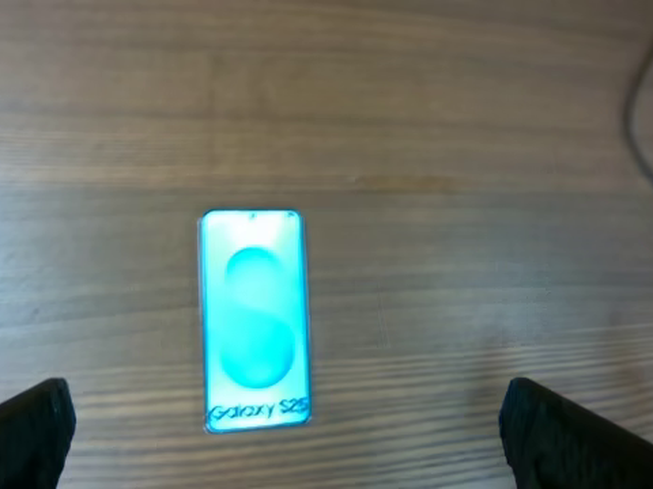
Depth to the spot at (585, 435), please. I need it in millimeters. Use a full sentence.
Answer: The camera is separated from the spot at (585, 435) by 73 millimeters.
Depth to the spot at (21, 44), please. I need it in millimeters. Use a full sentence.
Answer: The camera is separated from the spot at (21, 44) by 276 millimeters.
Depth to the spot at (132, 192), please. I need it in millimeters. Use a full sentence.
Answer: The camera is separated from the spot at (132, 192) by 286 millimeters.
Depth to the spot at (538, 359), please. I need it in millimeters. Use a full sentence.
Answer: The camera is separated from the spot at (538, 359) by 363 millimeters.
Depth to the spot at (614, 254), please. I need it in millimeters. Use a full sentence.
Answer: The camera is separated from the spot at (614, 254) by 401 millimeters.
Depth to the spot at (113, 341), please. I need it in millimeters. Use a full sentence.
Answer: The camera is separated from the spot at (113, 341) by 269 millimeters.
